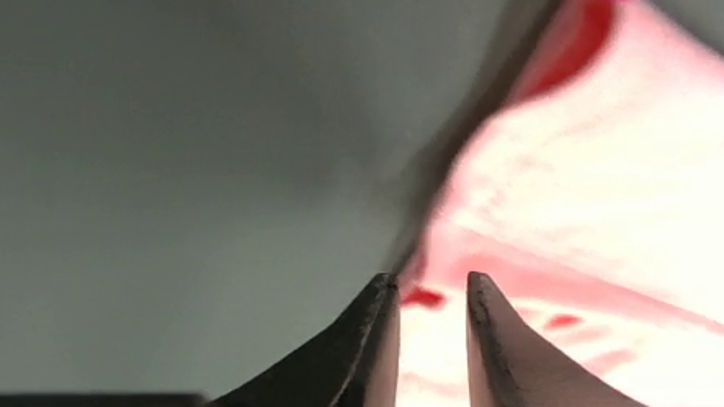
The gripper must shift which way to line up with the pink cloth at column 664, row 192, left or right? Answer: right
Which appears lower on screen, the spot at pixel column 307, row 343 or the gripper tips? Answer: the spot at pixel column 307, row 343
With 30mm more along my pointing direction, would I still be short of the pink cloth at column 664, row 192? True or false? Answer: true
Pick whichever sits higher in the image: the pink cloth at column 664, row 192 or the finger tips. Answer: the pink cloth at column 664, row 192
